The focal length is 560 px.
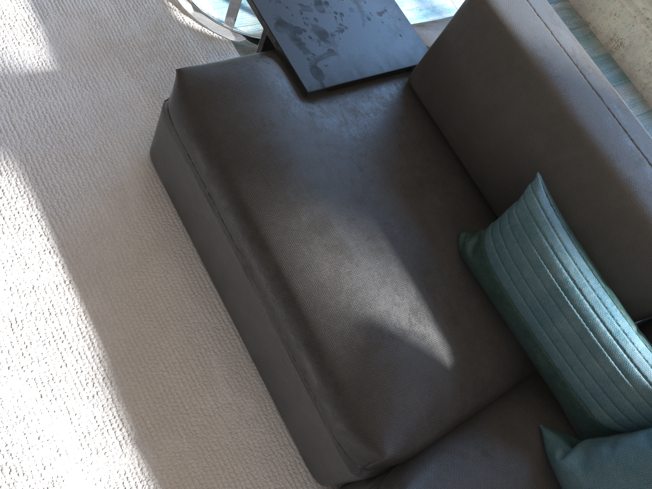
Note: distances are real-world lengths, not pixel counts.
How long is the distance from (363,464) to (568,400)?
1.42ft

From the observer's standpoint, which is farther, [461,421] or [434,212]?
[434,212]

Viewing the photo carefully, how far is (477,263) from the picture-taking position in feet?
4.00

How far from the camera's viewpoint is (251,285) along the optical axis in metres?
1.26

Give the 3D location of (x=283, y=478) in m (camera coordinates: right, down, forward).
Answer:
(-0.10, 0.54, 1.31)

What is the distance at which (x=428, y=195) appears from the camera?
1.33 m

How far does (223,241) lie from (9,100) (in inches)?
28.2

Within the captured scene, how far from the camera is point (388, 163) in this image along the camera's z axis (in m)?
1.33

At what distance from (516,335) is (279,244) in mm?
535

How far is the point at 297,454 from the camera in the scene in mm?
1347

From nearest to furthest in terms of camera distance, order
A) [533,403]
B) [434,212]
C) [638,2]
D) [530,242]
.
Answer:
[530,242]
[533,403]
[434,212]
[638,2]

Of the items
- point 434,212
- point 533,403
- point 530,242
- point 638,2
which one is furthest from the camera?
point 638,2

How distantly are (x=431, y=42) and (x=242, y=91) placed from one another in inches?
23.8

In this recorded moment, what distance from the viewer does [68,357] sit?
1.27 meters

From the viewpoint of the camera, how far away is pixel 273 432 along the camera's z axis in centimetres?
135

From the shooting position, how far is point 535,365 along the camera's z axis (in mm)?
1190

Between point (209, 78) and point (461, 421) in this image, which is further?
point (209, 78)

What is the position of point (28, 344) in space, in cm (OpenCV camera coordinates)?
(-66, 22, 125)

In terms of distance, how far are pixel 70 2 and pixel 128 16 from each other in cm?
16

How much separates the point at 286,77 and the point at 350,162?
0.87 feet

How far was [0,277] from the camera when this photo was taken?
129 centimetres

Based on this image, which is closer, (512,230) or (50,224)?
(512,230)

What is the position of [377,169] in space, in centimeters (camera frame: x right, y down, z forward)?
(12, -17, 130)
